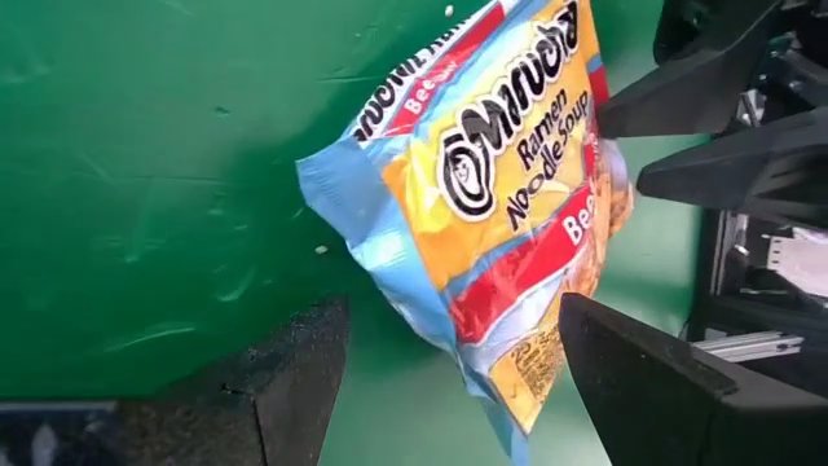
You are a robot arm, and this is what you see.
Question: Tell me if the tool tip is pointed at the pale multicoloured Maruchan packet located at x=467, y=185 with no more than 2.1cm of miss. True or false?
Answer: False

